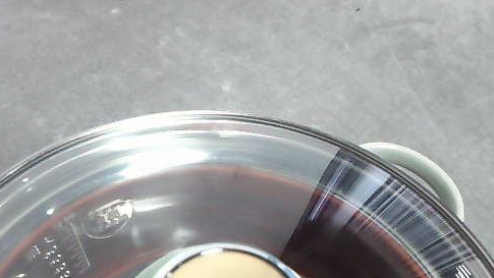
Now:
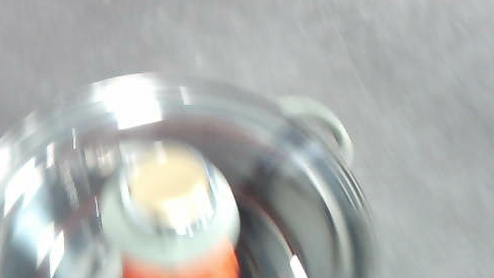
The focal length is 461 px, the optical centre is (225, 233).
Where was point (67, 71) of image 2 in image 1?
[66, 99]
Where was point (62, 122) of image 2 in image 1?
[46, 177]
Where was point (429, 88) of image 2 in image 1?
out of view
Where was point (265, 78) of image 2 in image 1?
[307, 107]
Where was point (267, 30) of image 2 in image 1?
[306, 49]
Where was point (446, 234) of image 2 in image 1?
out of view
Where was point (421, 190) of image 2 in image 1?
out of view
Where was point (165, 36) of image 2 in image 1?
[185, 56]
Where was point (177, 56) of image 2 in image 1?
[200, 81]
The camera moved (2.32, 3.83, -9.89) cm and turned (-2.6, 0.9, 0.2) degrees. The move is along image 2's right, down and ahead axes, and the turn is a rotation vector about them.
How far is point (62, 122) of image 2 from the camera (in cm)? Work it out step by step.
Match in image 1: (46, 177)
Lens distortion: small
Without the rotation = (46, 177) rotated by (2.6, -0.9, -0.2) degrees = (36, 156)
Shift in y = 156 - 122 = 34 px
Pixels from centre = 156 - 233 = -77 px
Depth = (focal length * move down - pixels from centre * move ahead) / shift = (461 * 3.83 - (-77) * (-9.89)) / 34 = (1765.63 - 761.53) / 34 = 1004.1 / 34 = 29.5 cm
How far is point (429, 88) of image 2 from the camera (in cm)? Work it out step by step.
Match in image 1: out of view, so can't triangulate
Estimated depth ~ 52.9 cm
